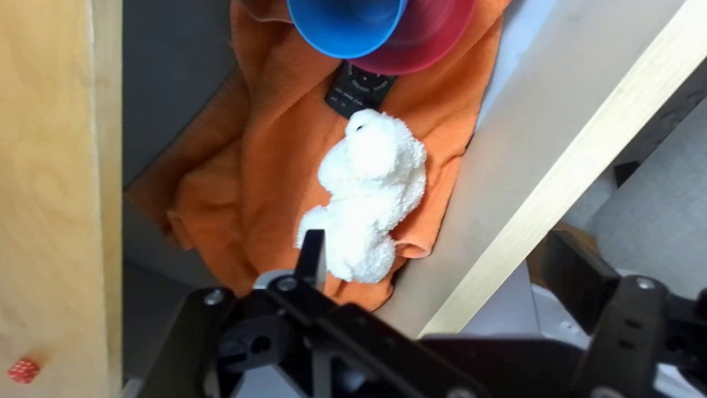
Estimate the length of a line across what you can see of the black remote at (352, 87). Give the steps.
Actual size ≈ 4.7 cm
Edge pixels: (335, 79), (381, 102)
Size in the image = √((381 − 335)² + (102 − 79)²) = 51 px
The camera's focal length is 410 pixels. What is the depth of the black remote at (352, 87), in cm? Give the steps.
Distance from the camera = focal length × actual size ÷ size in the image = 410 × 4.7 ÷ 51 = 37.8 cm
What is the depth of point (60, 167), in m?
0.24
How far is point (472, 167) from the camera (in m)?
0.38
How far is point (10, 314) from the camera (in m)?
0.35
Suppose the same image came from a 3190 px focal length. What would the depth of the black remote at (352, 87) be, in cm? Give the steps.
Distance from the camera = focal length × actual size ÷ size in the image = 3190 × 4.7 ÷ 51 = 294.0 cm
